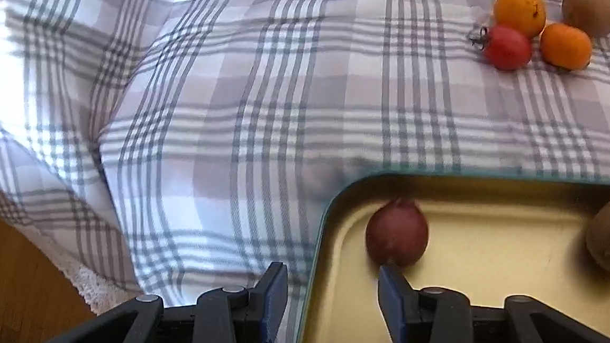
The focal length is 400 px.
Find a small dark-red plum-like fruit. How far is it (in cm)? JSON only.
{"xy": [397, 232], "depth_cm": 21.4}
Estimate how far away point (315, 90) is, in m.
0.28
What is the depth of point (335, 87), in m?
0.28
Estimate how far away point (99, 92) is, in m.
0.32
